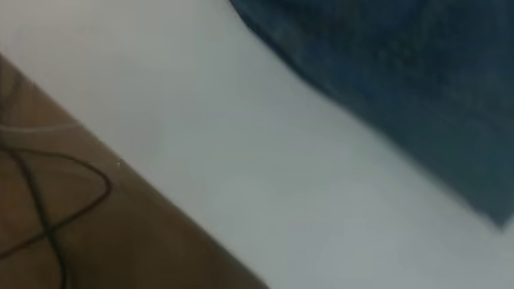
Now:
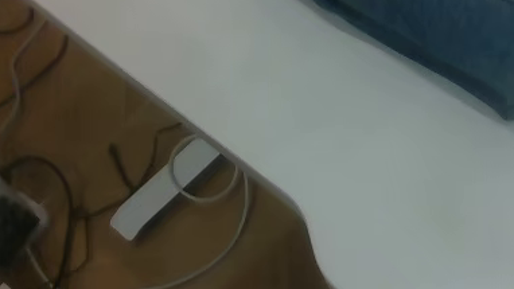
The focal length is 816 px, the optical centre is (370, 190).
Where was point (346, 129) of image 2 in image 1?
[320, 212]
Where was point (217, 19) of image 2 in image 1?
[177, 67]
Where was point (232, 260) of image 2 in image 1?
hidden
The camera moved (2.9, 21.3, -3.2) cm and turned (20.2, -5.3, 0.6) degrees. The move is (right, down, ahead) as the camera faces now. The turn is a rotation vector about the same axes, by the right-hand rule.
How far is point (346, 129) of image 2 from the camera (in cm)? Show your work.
Match in image 1: (320, 212)
Lens distortion: small
Without the rotation = (320, 212) rotated by (-20.2, 5.3, -0.6) degrees = (397, 516)
Disparity in y = 516 − 129 = 387 px
Pixels from centre = 516 − 190 = 326 px
Depth = (focal length × move down − pixels from centre × move ahead) / disparity = (816 × 21.3 − 326 × (-3.2)) / 387 = (17380.8 − (-1043.2)) / 387 = 18424 / 387 = 47.6 cm
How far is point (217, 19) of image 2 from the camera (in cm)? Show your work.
Match in image 1: (177, 67)
Lens distortion: small
Without the rotation = (177, 67) rotated by (-20.2, 5.3, -0.6) degrees = (255, 359)
Disparity in y = 359 − 19 = 340 px
Pixels from centre = 359 − 190 = 169 px
Depth = (focal length × move down − pixels from centre × move ahead) / disparity = (816 × 21.3 − 169 × (-3.2)) / 340 = (17380.8 − (-540.8)) / 340 = 17921.6 / 340 = 52.7 cm
